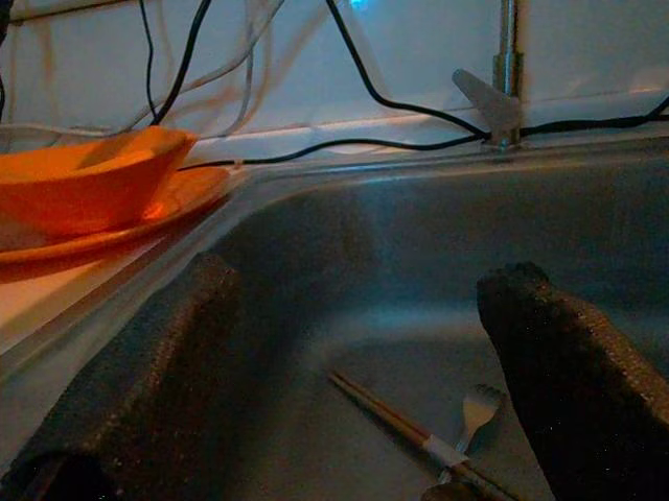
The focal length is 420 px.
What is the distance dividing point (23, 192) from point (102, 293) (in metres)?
0.102

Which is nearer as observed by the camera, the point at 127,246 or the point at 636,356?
the point at 636,356

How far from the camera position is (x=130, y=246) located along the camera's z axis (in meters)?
0.308

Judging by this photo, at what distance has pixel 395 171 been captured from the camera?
1.367ft

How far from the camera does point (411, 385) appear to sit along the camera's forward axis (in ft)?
1.282

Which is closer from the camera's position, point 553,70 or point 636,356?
point 636,356

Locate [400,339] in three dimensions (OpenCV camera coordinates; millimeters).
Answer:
(71, 99, 440)

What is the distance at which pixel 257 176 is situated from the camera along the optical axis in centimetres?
45.1

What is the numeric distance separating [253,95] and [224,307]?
1.519ft

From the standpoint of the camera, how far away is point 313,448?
13.63 inches

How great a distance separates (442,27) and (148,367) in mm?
465

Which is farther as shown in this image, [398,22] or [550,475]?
[398,22]

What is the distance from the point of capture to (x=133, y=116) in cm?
52.2

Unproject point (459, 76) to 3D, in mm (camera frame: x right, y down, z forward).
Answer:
(114, -154, 378)

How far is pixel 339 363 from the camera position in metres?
0.423

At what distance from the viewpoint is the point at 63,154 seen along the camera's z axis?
1.358 ft

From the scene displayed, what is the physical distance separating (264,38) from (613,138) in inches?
14.89

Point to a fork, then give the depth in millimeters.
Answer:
(476, 408), 352 millimeters
